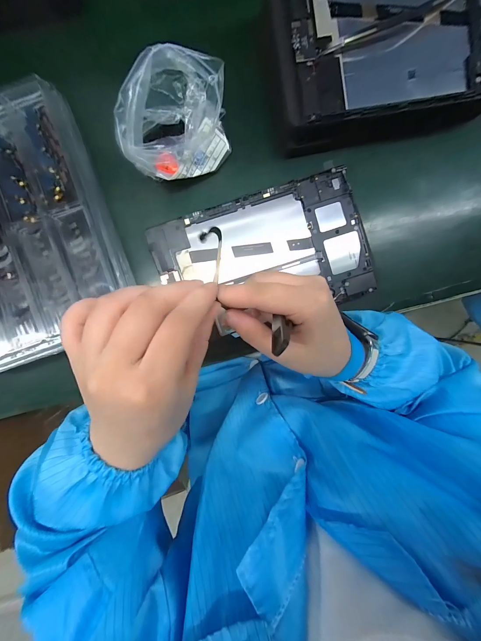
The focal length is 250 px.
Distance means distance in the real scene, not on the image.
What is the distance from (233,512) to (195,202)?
0.343 meters

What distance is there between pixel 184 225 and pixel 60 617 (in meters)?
0.353

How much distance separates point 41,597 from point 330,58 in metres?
0.545

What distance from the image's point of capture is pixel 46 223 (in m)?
0.264

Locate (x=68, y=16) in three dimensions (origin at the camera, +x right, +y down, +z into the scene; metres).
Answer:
(-0.204, -0.361, 0.293)

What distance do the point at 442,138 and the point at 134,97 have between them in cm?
36.3

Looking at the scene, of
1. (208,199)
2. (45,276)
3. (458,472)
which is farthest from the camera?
(208,199)

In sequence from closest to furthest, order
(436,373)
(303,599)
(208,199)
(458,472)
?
1. (303,599)
2. (458,472)
3. (436,373)
4. (208,199)

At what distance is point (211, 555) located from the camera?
19.7cm

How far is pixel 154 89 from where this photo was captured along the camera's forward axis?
0.256 m

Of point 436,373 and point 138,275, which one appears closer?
point 436,373

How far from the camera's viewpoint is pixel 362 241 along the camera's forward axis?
0.962 ft

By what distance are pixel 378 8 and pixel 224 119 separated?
18.1 centimetres

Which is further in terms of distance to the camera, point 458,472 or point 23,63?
point 23,63

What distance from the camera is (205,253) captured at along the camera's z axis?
0.289m

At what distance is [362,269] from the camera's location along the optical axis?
29.3 cm

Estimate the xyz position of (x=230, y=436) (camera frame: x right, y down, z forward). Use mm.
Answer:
(-12, 138, 293)

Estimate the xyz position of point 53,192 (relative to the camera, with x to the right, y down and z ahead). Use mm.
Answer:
(-206, -141, 272)

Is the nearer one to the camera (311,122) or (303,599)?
(303,599)

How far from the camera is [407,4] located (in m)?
0.241

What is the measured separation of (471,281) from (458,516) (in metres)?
0.283

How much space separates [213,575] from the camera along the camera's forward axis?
18.8cm

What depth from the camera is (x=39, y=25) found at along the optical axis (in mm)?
295
